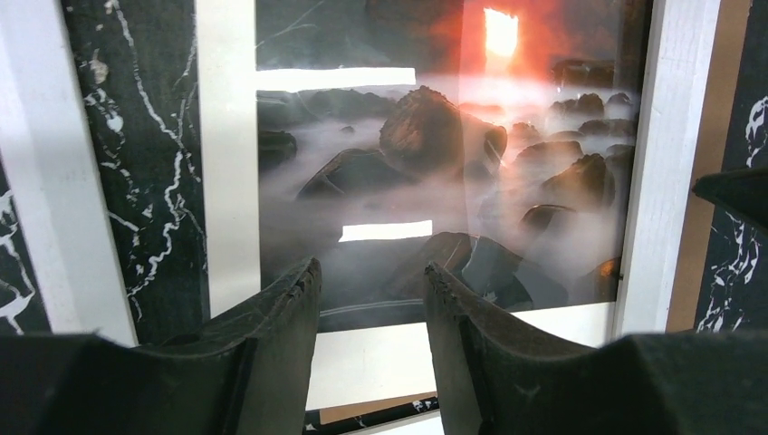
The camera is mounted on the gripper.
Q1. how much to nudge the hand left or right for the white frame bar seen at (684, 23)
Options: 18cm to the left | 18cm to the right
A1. 18cm to the right

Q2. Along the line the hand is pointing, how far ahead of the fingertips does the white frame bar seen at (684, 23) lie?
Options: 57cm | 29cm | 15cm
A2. 15cm

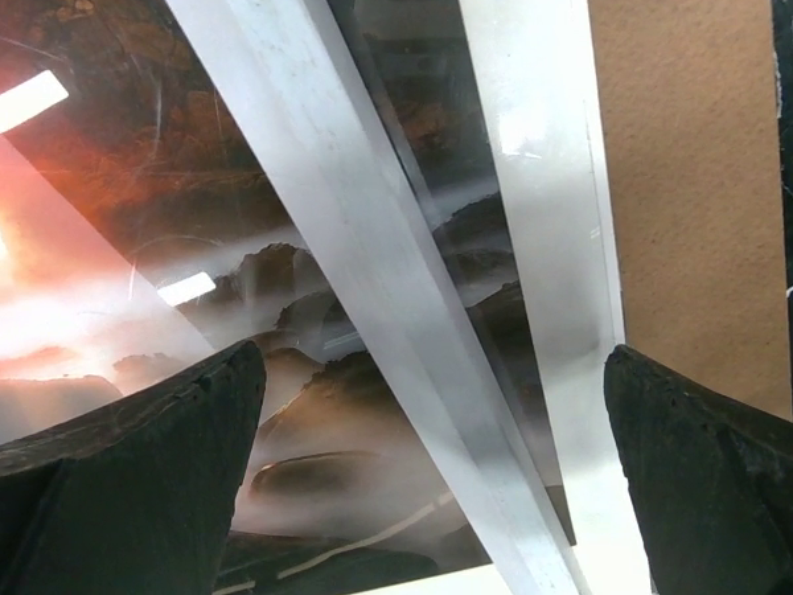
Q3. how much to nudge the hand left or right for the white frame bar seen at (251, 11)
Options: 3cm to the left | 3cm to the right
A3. 3cm to the left

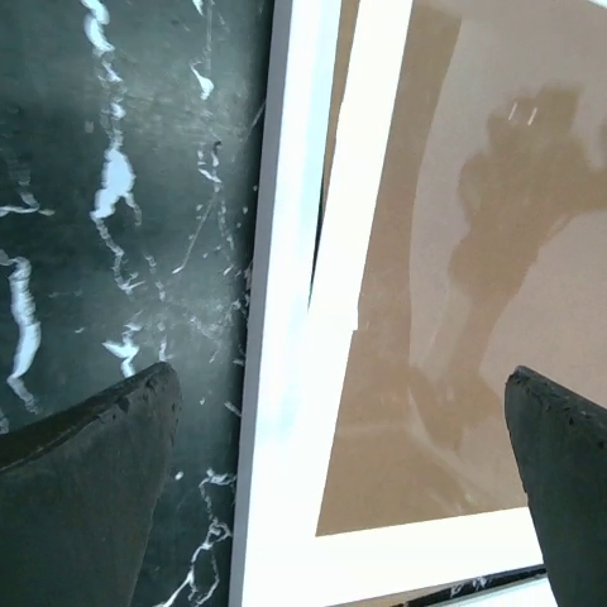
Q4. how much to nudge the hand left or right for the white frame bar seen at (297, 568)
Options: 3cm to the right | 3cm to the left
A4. 3cm to the left

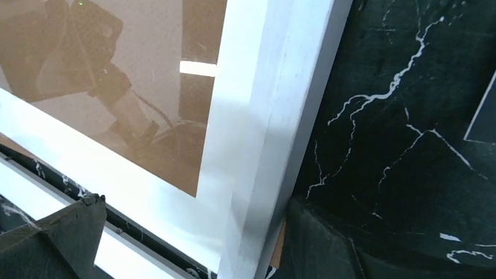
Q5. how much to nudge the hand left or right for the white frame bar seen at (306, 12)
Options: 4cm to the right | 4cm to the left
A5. 4cm to the right

